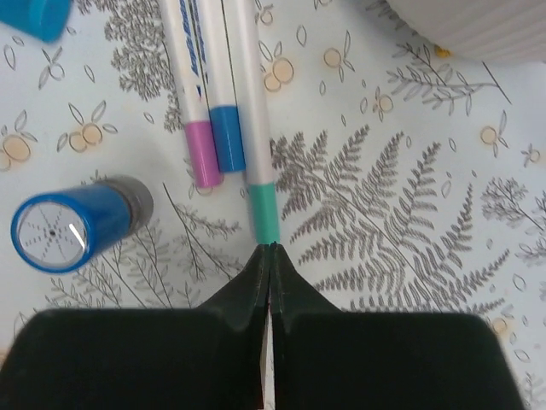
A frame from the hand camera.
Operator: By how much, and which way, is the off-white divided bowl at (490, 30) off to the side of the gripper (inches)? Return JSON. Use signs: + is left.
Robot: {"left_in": -2.9}
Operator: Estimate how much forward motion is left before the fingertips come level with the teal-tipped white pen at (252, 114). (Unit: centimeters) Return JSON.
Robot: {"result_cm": 4.9}
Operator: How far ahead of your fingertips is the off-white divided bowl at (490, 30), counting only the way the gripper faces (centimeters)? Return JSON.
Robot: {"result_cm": 3.6}
